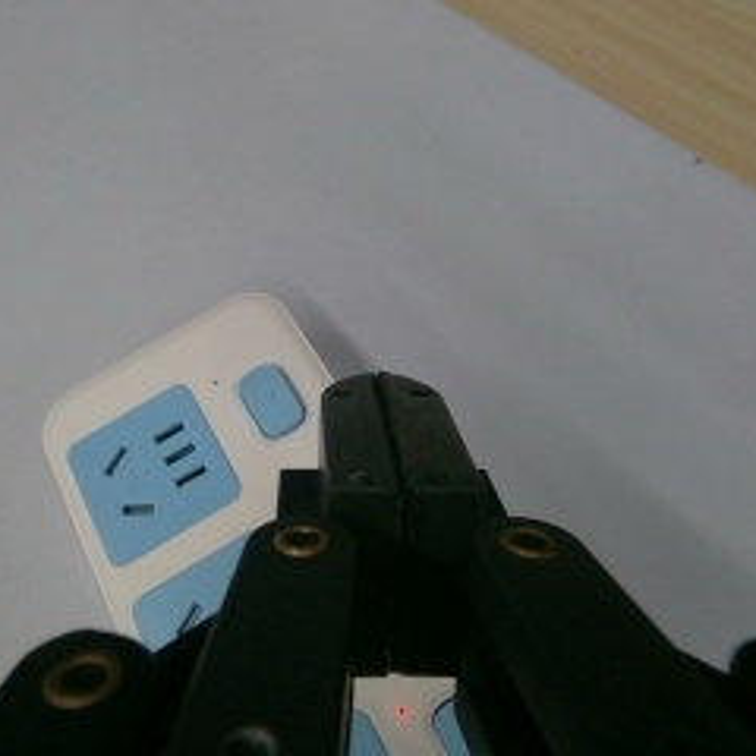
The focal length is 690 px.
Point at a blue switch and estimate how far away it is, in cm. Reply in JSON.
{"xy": [275, 404], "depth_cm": 16.2}
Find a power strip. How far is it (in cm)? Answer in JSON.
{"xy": [174, 436], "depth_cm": 16.4}
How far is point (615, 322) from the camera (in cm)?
18.6
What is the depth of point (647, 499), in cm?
16.8
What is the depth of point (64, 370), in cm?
21.1
